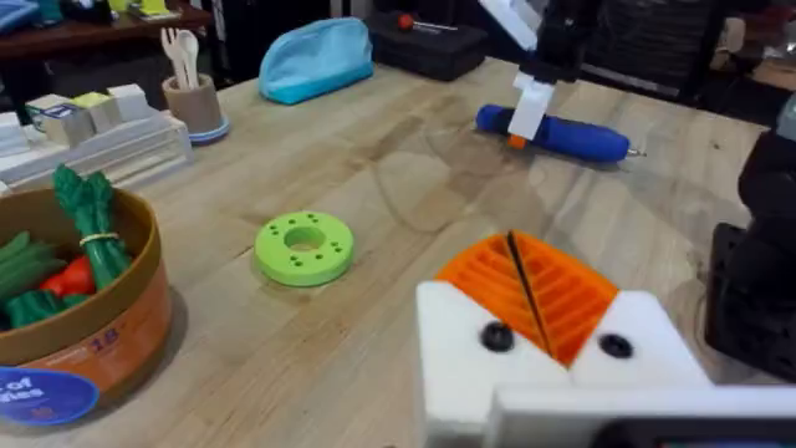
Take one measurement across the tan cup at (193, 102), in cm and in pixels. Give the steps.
Actual size ≈ 5.7 cm
Opposite edges: (171, 110), (217, 95)
Size in pixels = sqrt((217 - 171)^2 + (110 - 95)^2) = 48 px
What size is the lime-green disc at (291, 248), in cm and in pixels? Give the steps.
Actual size ≈ 8.5 cm
Opposite edges: (255, 248), (352, 248)
Size in pixels = 352 - 255 = 97 px
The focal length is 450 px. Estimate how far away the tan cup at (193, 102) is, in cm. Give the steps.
Depth = focal length * actual size / size in pixels = 450 * 5.7 / 48 = 53.4 cm
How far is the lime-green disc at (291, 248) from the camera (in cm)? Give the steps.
Depth = focal length * actual size / size in pixels = 450 * 8.5 / 97 = 39.4 cm
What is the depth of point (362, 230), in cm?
45.9
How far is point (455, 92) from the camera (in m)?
0.777
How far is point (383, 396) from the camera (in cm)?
31.5
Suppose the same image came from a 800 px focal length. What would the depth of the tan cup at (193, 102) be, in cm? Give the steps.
Depth = focal length * actual size / size in pixels = 800 * 5.7 / 48 = 95.0 cm
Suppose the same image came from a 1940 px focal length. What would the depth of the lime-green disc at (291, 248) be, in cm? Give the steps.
Depth = focal length * actual size / size in pixels = 1940 * 8.5 / 97 = 170.0 cm
